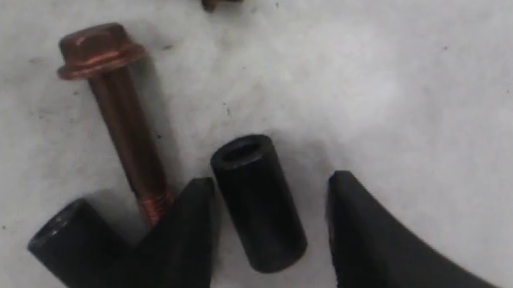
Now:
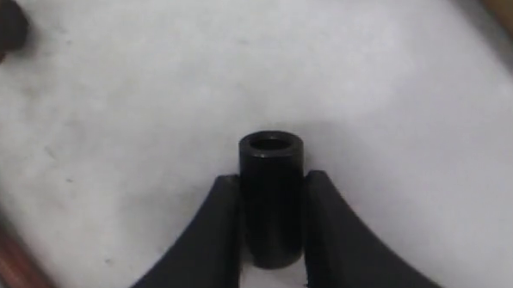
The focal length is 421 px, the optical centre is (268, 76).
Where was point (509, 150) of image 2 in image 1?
out of view
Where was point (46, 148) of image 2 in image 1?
[223, 102]
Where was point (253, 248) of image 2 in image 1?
moved
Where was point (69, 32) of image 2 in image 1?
out of view
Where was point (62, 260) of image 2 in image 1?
hidden
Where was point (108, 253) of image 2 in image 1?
hidden
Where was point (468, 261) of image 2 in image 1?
out of view
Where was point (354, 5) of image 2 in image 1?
out of view
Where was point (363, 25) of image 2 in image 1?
out of view
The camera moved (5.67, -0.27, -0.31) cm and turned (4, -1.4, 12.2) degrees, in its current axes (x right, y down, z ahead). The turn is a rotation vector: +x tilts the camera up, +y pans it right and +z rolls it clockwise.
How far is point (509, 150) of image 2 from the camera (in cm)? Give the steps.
Same point in image 1: out of view, so can't triangulate
Depth ≈ 13.6 cm
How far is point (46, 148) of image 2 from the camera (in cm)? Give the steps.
Same point in image 1: (223, 102)
Lens distortion: small
Without the rotation = (223, 102) rotated by (-4, 1.4, -12.2) degrees = (243, 139)
Parallax in x = 243 − 46 = 197 px
Pixels from centre = 243 − 268 = -25 px
Depth = (focal length × move right − pixels from centre × move ahead) ÷ parallax = (421 × 5.67 − (-25) × (-0.31)) ÷ 197 = (2387.07 − 7.75) ÷ 197 = 2379.32 ÷ 197 = 12.1 cm
